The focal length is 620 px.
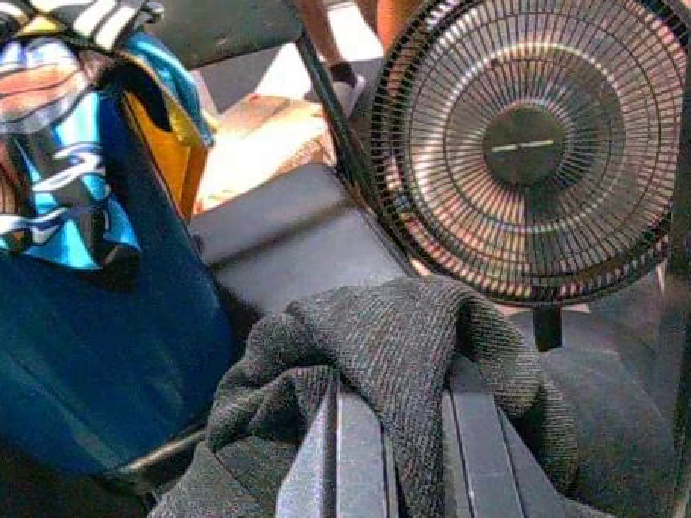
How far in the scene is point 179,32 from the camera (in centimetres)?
66.9

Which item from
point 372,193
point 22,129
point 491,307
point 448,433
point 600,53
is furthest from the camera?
point 372,193

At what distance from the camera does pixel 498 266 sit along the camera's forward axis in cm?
64.6

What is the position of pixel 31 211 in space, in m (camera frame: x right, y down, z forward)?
(-0.177, -0.026, 0.341)

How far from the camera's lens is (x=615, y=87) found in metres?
0.546

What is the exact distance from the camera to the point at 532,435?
109 millimetres

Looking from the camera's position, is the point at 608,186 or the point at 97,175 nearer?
the point at 97,175

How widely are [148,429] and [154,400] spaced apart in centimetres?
3.0

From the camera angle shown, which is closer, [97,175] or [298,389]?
[298,389]

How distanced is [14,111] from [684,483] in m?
0.597

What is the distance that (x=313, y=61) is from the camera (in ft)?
2.297

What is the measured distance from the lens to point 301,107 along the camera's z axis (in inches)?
51.65

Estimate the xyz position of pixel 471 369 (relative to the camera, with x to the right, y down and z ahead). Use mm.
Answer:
(20, 18, 97)

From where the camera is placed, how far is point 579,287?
616mm

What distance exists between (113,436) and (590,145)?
49.9 centimetres

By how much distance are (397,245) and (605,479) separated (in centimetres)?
54.1

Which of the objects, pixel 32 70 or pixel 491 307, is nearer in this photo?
pixel 491 307

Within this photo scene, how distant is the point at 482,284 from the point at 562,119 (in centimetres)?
18.6

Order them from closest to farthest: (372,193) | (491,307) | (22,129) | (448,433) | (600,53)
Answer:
(448,433), (491,307), (22,129), (600,53), (372,193)

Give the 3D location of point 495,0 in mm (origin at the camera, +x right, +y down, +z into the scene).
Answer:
(138, -237, 572)

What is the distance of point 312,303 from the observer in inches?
4.31

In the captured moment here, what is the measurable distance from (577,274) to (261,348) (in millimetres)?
559

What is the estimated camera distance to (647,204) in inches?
22.20
